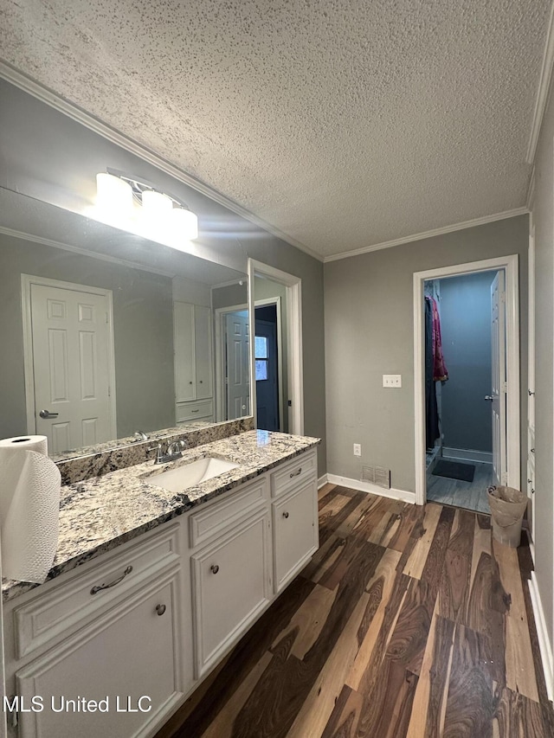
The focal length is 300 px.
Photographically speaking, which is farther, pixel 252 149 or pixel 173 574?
pixel 252 149

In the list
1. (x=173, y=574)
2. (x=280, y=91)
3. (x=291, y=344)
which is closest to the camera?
(x=173, y=574)

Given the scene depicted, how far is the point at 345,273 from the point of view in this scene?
121 inches

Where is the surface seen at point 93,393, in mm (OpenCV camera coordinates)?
(-853, 113, 1389)

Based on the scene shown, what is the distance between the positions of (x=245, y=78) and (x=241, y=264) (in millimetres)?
1084

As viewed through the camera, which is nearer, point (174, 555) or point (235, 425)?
point (174, 555)

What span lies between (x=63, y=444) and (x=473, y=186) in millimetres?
2758

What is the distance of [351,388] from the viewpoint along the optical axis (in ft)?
10.1

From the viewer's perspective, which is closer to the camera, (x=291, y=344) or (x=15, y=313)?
(x=15, y=313)

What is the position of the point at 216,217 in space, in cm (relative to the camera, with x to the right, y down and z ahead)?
(-41, -104, 205)

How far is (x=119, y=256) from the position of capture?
150 cm

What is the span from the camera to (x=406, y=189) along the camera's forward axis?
196 centimetres

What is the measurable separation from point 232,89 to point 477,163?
4.67ft

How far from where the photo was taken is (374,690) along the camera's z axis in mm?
1200

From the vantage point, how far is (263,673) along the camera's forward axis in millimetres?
1277

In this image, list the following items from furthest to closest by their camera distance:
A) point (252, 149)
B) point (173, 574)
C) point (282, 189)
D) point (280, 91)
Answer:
point (282, 189), point (252, 149), point (280, 91), point (173, 574)

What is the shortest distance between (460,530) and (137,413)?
2464mm

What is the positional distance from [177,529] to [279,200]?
6.79 ft

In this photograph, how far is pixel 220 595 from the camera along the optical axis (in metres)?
1.22

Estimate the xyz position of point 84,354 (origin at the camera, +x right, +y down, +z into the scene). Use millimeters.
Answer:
(-871, -67, 1348)

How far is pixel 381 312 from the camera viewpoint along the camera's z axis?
2.88m

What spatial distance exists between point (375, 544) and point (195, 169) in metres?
2.74

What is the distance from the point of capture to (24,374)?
3.87 ft
